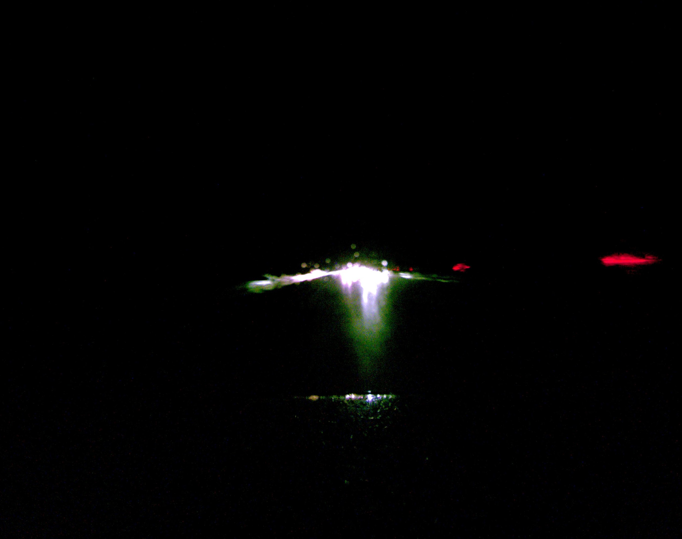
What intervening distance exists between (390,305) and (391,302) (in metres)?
0.85

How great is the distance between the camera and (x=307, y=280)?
32858 millimetres

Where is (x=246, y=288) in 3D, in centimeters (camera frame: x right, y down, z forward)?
(-508, 86, 1265)

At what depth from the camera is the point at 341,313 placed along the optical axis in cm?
925

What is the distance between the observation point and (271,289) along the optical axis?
16.6m

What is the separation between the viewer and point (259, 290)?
559 inches

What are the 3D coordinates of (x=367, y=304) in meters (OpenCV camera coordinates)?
(1.19, 1.50, 11.10)

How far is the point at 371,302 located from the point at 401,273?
3817cm

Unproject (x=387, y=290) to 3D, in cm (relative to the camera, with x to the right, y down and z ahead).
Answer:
(333, 133, 1767)

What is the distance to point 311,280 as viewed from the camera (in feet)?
115

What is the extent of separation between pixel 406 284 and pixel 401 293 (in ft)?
24.8

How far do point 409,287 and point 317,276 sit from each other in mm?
27389

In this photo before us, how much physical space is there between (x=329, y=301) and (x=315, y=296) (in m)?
2.51

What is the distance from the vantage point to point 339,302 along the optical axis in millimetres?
12453

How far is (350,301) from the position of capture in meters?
12.6

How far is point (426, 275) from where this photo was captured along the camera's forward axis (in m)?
33.0

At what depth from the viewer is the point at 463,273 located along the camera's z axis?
22606mm
